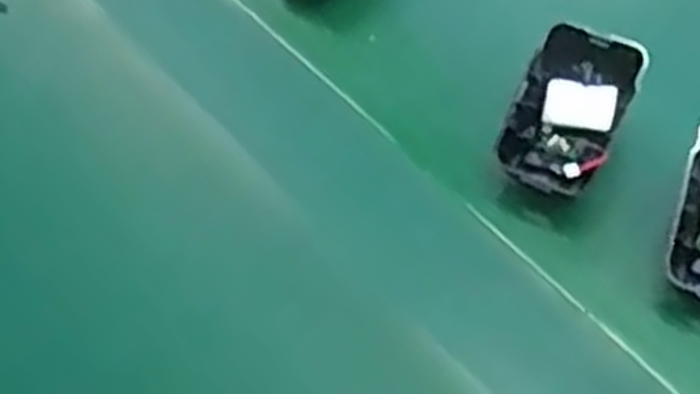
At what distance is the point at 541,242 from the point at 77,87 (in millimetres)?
235

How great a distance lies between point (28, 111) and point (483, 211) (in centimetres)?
22.2

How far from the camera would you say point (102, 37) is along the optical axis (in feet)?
1.67

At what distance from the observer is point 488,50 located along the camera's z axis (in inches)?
18.75

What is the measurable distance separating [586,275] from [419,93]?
11.8cm

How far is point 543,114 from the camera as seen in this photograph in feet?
1.39

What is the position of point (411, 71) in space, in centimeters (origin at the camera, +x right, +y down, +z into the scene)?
(2.9, -5.9, 48.0)

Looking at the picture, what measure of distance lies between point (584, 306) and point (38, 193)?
256 mm

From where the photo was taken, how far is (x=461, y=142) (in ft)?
1.49

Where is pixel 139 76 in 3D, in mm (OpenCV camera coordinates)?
(-101, -58, 498)

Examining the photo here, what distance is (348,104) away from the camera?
0.47 meters

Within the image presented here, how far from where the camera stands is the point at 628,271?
41.2 centimetres

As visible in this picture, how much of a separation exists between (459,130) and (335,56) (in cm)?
7.4

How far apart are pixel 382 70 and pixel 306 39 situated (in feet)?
0.14

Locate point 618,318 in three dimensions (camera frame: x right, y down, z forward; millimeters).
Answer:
(104, 47, 399)

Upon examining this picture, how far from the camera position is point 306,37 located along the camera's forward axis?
19.69 inches

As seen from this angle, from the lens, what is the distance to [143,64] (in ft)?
1.65

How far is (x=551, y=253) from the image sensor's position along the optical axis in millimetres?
415
